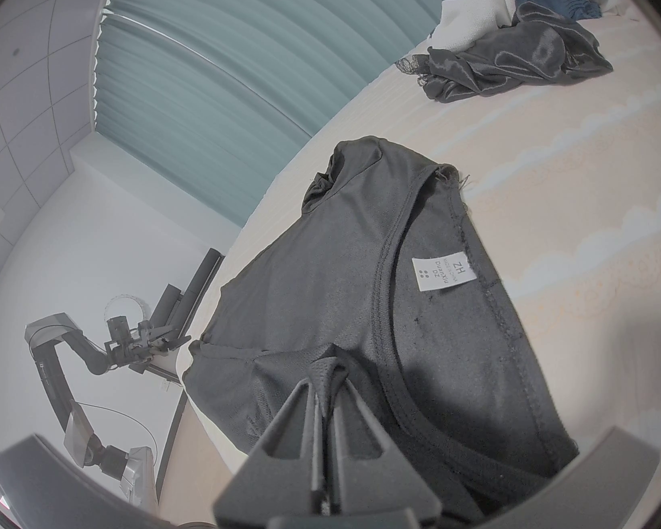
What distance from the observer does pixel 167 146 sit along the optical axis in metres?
1.607

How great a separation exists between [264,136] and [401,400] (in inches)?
78.29

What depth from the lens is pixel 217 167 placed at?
6.096 ft

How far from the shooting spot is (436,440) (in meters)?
0.064

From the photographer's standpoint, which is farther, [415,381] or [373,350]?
[373,350]

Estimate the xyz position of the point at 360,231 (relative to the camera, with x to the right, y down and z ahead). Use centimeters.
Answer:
(2.8, -3.0, 19.1)

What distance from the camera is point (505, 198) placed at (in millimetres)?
101

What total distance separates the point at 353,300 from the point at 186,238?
8.394 feet

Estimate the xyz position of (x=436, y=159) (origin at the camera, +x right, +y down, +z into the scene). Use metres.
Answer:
(0.097, -0.095, 0.167)

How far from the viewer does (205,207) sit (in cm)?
223.1

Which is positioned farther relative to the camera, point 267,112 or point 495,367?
point 267,112

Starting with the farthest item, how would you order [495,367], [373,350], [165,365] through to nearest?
[165,365] → [373,350] → [495,367]

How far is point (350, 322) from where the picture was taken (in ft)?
0.459

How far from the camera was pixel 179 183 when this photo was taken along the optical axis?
200.5cm

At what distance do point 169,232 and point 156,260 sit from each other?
34.7 cm

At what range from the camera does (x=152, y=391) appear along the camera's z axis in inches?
61.73

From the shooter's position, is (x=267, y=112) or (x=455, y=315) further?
(x=267, y=112)

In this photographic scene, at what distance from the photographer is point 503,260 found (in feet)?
0.287

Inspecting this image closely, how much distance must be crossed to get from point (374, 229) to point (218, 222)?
261.1 cm

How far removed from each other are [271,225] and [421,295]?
19.68 inches

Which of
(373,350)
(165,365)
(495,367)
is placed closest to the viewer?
(495,367)

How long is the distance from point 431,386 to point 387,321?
1.76 inches

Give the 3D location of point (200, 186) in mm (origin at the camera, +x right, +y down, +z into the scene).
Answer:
(-1476, -908, 2040)
